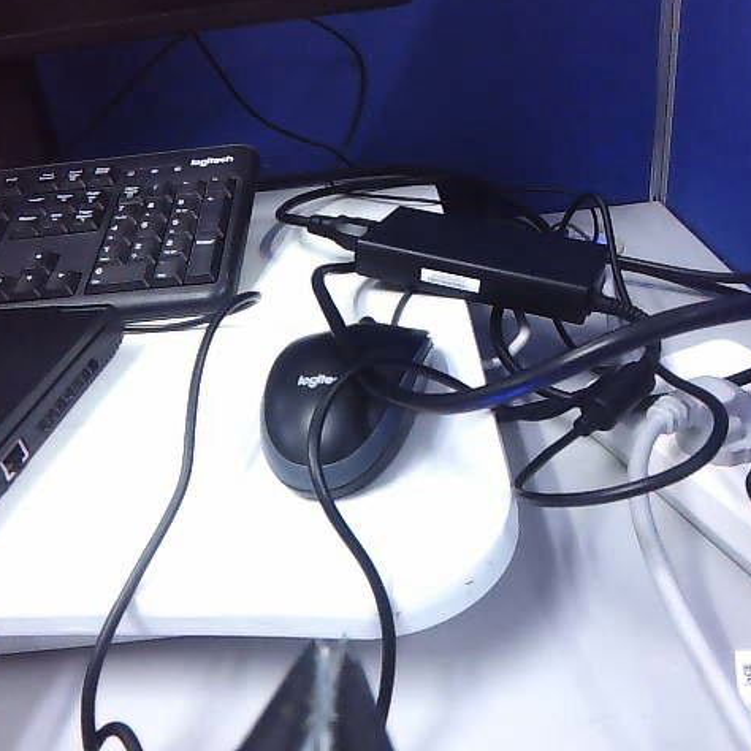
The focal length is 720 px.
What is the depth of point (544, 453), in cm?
31.3
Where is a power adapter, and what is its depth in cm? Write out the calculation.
Location: (490, 260)
Opposite edges: (356, 234), (601, 283)
Span in pixels = sqrt((601 - 356)^2 + (283 - 234)^2) = 250 px
True span: about 13.6 cm
Distance from the camera = focal length * true span / span in pixels = 720 * 13.6 / 250 = 39.2 cm
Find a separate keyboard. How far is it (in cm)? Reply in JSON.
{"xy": [138, 235], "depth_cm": 43.6}
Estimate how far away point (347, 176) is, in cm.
60.8
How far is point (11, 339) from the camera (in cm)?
34.5
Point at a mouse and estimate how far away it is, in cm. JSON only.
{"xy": [366, 430], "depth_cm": 25.5}
